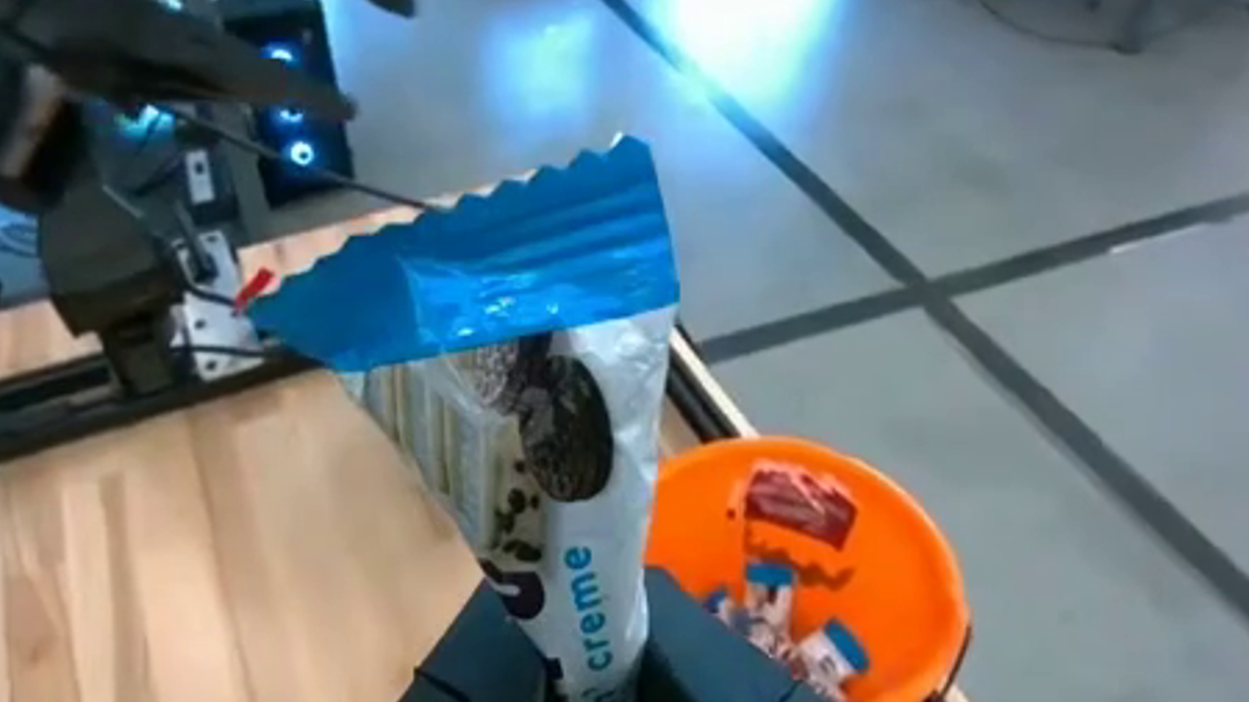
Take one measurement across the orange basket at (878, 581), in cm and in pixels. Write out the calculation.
Real span: about 16.7 cm
Edge pixels: (678, 455), (958, 661)
Span in the image = sqrt((958 - 678)^2 + (661 - 455)^2) = 348 px
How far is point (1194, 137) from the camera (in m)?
2.47
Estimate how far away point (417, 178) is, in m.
2.47
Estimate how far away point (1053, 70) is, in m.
2.76
